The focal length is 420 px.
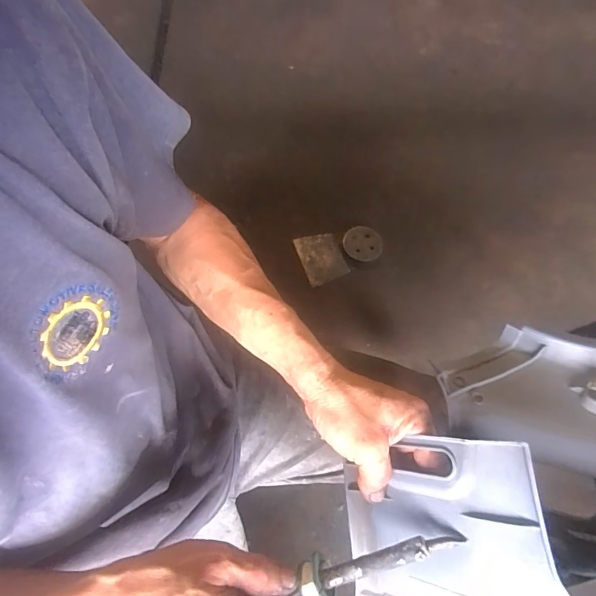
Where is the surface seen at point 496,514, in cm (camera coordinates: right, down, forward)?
(12.5, 13.7, 26.2)

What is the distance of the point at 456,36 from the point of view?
1235 mm

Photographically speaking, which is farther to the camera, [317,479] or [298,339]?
[317,479]

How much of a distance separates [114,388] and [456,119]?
103.3 centimetres

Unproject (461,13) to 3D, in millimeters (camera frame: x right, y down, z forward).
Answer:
(487, -847, 1238)

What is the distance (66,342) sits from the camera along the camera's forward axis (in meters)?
0.238

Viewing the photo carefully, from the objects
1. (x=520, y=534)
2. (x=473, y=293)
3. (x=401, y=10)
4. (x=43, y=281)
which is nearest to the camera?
(x=43, y=281)

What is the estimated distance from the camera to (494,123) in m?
1.028

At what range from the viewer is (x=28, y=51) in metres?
0.178

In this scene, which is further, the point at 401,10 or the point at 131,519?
the point at 401,10

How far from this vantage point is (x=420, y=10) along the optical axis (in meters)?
1.234

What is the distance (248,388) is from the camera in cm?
46.8

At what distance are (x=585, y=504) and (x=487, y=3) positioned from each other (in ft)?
4.664

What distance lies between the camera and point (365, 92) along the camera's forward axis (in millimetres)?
1046

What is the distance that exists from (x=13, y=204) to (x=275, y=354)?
0.678ft

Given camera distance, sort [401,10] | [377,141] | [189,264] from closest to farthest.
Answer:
[189,264] → [377,141] → [401,10]

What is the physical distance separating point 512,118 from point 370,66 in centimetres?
37.8

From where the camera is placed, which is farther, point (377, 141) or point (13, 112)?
point (377, 141)

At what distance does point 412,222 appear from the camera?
902 mm

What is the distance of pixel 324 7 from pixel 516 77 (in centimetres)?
55.4

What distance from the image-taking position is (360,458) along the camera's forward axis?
0.291 meters

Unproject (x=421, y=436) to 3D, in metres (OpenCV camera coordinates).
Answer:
(0.088, 0.099, 0.296)

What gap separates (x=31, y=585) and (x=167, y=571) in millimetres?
110
